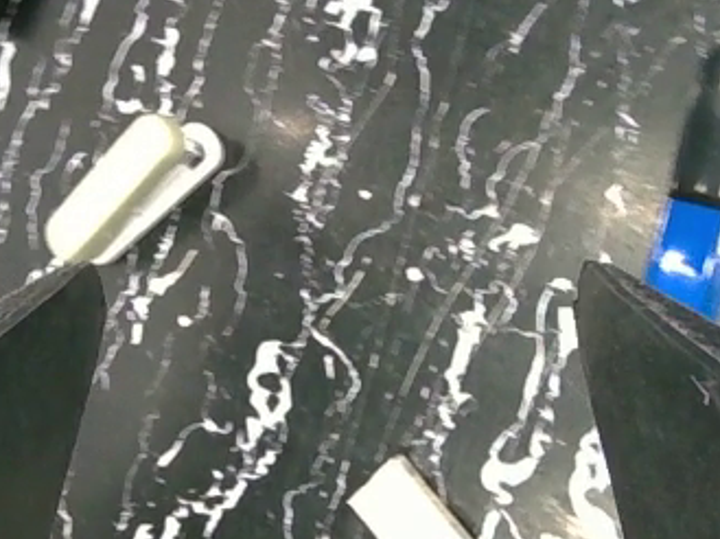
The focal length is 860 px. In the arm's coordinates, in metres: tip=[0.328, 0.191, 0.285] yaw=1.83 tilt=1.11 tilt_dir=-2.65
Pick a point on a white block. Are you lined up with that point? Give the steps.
White block: at (403, 513)
Going straight down, the gripper lands at: (592, 321)
Error right in the picture ≈ -0.086 m
Error up in the picture ≈ -0.086 m
Picture right, in the arm's axes = (cos(yaw), sin(yaw)) = (cos(1.83), sin(1.83)) = (-0.256, 0.967)
Picture up, in the arm's axes = (-sin(yaw), cos(yaw)) = (-0.967, -0.256)
Move = error right · picture right + error up · picture up = -0.086 · (-0.256, 0.967) + (-0.086) · (-0.967, -0.256) = (0.105, -0.061) m
Target = tip + move = (0.328, 0.191) + (0.105, -0.061) = (0.433, 0.130) m
Distance to move = √(0.105² + (-0.061)²) = 0.121 m
Lined up (within 0.02 m)? 0.121 ≥ 0.02, so no
